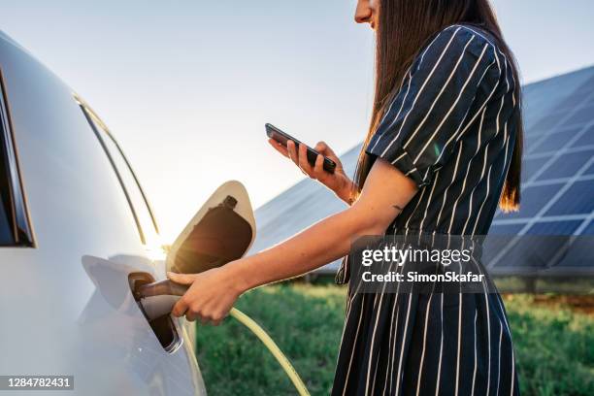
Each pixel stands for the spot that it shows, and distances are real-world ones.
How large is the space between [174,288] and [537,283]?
7.79m

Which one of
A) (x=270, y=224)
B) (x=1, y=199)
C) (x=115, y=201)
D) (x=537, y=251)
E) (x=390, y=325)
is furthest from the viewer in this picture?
(x=270, y=224)

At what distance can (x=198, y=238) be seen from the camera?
136 centimetres

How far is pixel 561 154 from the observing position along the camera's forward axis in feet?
32.4

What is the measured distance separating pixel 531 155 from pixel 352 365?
9.54m

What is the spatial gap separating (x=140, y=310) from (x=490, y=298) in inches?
23.0

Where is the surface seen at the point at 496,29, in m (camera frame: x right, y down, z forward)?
(0.37, -0.31, 1.47)

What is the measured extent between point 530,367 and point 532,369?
0.02 m

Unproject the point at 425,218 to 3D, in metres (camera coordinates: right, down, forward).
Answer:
(0.21, 0.03, 1.32)

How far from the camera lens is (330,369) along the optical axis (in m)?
6.18

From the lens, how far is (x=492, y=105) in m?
1.35

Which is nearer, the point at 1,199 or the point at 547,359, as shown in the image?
the point at 1,199

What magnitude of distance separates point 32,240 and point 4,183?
114 millimetres

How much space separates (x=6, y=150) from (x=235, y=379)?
5.03 metres

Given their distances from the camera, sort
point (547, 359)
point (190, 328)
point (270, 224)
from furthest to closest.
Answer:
point (270, 224) → point (547, 359) → point (190, 328)

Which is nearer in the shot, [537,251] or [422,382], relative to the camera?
[422,382]

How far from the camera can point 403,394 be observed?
50.0 inches

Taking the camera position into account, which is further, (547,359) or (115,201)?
(547,359)

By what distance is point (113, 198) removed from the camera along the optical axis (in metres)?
1.59

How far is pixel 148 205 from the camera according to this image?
7.94 feet

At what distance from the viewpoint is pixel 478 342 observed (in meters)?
1.29

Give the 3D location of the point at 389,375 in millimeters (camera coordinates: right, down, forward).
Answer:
(149, 285, 1275)

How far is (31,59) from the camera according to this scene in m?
1.43
